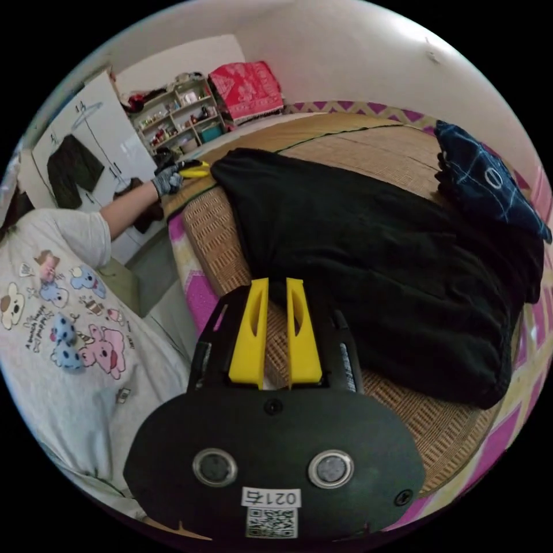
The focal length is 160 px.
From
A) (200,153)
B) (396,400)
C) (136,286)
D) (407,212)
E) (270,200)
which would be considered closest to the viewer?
(396,400)

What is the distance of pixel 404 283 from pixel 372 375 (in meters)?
0.138

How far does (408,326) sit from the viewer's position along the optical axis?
15.8 cm

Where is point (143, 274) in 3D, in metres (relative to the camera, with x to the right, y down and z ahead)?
(-2.019, -0.089, 1.947)

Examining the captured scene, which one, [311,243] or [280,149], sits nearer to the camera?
[311,243]

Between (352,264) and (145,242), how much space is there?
9.945ft

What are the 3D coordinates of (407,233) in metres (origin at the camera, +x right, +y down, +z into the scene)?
(0.239, -0.087, 0.238)

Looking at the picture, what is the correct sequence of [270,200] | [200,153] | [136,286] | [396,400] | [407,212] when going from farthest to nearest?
[136,286] → [200,153] → [270,200] → [407,212] → [396,400]

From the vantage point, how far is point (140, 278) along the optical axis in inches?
75.80

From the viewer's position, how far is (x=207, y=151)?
46.17 inches

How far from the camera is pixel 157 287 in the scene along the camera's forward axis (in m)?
1.727

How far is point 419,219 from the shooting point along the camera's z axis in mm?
247

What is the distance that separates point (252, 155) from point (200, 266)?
0.572 metres

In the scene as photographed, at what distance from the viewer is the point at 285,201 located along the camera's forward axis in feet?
1.180

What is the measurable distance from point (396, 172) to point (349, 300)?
20.51 inches

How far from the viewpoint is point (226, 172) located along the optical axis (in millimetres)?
575

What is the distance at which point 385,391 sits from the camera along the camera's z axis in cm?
15.4

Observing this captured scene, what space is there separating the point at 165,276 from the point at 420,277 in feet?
7.521

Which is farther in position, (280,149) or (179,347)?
(280,149)

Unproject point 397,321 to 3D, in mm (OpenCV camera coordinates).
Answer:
(149, 51, 168)

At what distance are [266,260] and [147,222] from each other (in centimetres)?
267.5

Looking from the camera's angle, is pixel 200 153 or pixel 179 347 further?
pixel 200 153

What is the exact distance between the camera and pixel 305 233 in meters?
0.295
